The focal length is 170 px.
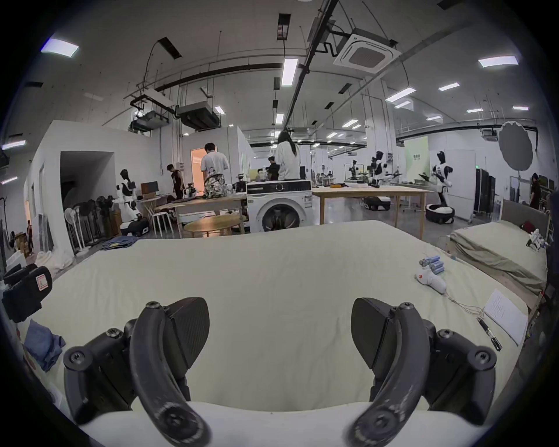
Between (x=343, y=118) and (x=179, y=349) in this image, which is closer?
(x=179, y=349)

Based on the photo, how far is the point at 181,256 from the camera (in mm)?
701

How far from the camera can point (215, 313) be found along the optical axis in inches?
14.72

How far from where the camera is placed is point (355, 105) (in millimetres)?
5660

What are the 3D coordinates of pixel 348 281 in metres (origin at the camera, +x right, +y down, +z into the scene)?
(0.218, 0.183, 0.473)

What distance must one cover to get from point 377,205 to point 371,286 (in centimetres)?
405.8

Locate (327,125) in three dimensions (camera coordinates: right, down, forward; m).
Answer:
(2.598, -5.236, 7.633)

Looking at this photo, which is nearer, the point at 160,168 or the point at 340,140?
the point at 160,168

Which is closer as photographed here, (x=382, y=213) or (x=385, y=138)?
(x=382, y=213)

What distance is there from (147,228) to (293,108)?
6.282 m

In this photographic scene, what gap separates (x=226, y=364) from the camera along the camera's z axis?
23.5 cm

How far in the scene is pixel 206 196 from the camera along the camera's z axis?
1.678m

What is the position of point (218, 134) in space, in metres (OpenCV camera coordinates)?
(-2.365, -3.457, 5.555)

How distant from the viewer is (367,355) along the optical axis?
2.85 inches

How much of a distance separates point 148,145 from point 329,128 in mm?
8410

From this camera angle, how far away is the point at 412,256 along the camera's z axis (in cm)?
54.1

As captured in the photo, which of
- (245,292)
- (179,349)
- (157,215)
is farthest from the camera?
(157,215)

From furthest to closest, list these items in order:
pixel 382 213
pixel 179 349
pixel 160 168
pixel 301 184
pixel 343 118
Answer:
pixel 343 118, pixel 160 168, pixel 382 213, pixel 301 184, pixel 179 349

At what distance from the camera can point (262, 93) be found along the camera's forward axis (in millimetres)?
6204

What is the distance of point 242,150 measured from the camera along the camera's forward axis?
6.619 metres

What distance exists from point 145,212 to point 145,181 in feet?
5.526

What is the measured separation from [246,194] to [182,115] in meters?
5.011

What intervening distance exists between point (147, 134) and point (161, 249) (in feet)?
22.089
